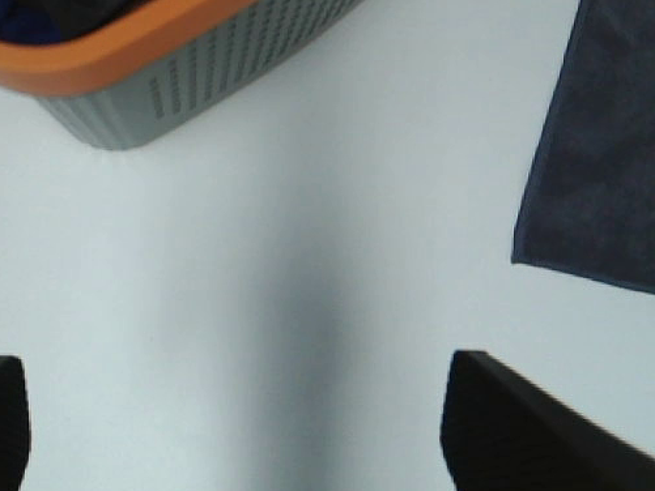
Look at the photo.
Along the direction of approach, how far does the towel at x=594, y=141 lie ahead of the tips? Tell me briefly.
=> About 307 millimetres.
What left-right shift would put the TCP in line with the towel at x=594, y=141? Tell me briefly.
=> 235 millimetres right, more or less.
